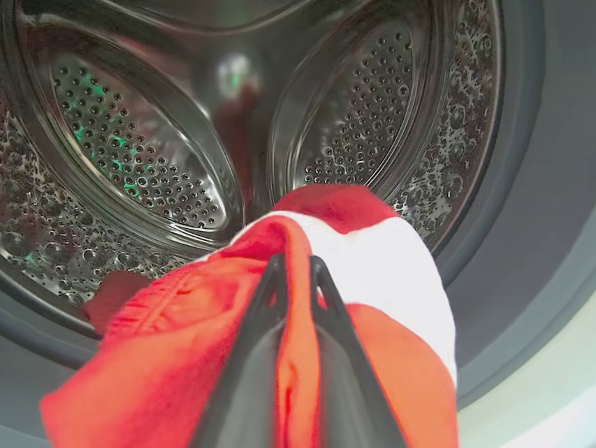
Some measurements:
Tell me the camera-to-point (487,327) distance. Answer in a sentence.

The distance from the camera to point (487,327) is 5.4 inches.

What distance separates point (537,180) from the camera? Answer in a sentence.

From where the picture was taken, point (537,180) is about 4.5 inches away.

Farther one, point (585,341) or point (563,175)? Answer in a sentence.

When point (585,341) and point (563,175) are compared by camera distance, the farther is point (585,341).

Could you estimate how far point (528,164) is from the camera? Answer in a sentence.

Point (528,164) has a depth from the camera of 4.6 inches.

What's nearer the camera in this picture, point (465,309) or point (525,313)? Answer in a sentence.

Out of point (465,309) and point (525,313), closest to the camera is point (525,313).

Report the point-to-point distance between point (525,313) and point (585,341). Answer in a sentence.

Point (525,313) and point (585,341) sit about 1.8 inches from each other.

